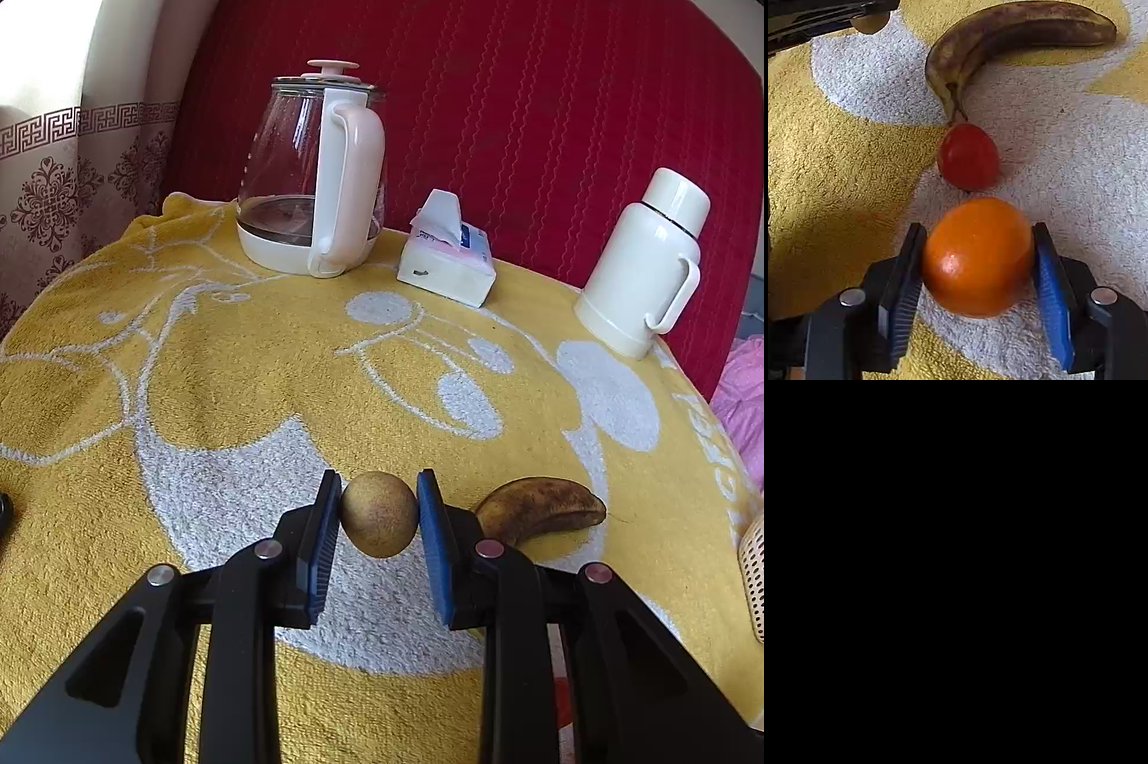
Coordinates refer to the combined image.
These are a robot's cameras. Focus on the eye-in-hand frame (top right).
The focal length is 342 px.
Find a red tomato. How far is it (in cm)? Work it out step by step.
Location: (970, 155)
Edge pixels: (940, 140), (998, 176)
Size in the image = sqrt((998 - 940)**2 + (176 - 140)**2) = 68 px
True size ~ 3.0 cm
Distance from the camera = focal length * true size / size in the image = 342 * 3.0 / 68 = 15.1 cm
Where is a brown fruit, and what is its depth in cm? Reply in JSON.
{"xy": [871, 25], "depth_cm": 19.6}
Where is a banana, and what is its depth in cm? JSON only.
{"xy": [1012, 28], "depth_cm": 19.5}
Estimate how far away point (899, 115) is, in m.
0.199
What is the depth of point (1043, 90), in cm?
18.4
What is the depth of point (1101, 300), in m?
0.072
